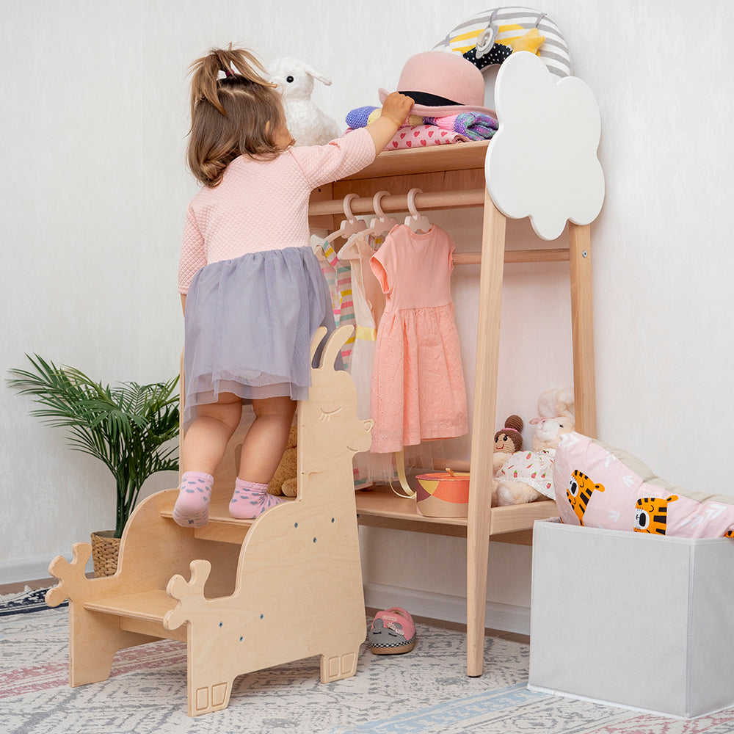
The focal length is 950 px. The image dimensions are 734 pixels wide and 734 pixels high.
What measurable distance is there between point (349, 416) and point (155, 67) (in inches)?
71.9

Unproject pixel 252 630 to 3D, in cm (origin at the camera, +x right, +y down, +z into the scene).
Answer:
(-21, 50, 178)

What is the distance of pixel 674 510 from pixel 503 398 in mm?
799

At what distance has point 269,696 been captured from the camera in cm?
181

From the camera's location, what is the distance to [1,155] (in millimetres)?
2859

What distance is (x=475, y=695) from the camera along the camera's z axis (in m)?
1.81

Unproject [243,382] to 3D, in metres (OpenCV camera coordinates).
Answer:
(-0.24, 0.03, 1.85)

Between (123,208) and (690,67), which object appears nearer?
(690,67)

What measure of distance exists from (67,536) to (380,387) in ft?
4.53

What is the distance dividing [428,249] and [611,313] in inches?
18.0

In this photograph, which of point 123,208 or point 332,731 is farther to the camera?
point 123,208

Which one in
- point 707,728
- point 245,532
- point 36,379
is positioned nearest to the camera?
point 707,728

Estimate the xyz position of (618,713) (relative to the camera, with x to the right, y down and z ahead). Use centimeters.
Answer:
(44, 61, 166)

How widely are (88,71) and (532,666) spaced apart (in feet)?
7.77

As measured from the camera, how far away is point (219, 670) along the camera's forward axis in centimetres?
172

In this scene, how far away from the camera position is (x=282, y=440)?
1960 mm

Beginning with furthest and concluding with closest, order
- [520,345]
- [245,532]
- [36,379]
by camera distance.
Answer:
[36,379]
[520,345]
[245,532]

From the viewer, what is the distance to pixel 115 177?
10.5ft

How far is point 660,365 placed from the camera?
83.9 inches

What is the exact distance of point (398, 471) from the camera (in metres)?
2.30

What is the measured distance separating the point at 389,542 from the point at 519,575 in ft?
1.39

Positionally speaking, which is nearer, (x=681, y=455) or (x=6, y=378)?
(x=681, y=455)

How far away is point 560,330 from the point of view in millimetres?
2316
